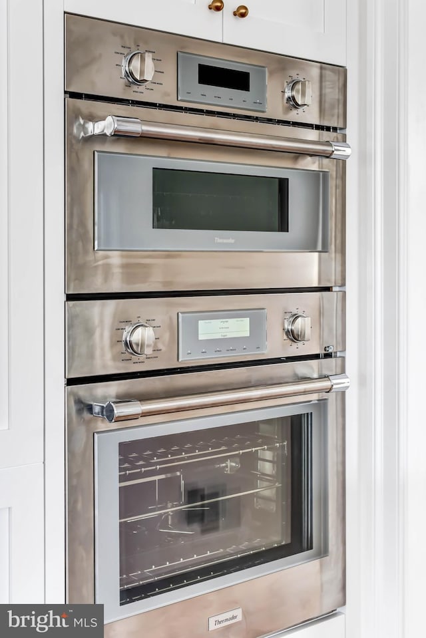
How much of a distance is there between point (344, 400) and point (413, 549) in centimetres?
34

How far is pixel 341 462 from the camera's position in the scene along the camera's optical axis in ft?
4.88

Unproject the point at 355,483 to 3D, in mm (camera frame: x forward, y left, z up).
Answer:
(1515, -313, -360)

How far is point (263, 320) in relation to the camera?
135cm

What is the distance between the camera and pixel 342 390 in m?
1.43

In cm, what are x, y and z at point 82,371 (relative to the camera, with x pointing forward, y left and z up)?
(114, 21, -9)

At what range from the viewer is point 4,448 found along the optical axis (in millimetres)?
1073

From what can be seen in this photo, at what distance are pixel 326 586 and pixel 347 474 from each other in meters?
0.24

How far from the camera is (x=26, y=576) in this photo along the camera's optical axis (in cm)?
110

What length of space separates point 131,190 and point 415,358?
70 centimetres

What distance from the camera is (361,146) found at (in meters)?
1.49

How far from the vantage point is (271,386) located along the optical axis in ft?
4.35

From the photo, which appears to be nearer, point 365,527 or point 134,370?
point 134,370

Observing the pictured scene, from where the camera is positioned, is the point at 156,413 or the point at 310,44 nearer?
the point at 156,413

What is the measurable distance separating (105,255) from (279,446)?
56cm

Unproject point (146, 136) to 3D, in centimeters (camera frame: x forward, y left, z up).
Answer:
(114, 11, 30)

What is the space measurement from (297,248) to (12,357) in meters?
0.61

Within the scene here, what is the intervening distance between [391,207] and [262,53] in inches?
16.1

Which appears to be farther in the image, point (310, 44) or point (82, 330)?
point (310, 44)

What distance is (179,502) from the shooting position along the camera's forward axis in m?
1.30

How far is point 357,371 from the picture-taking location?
151cm
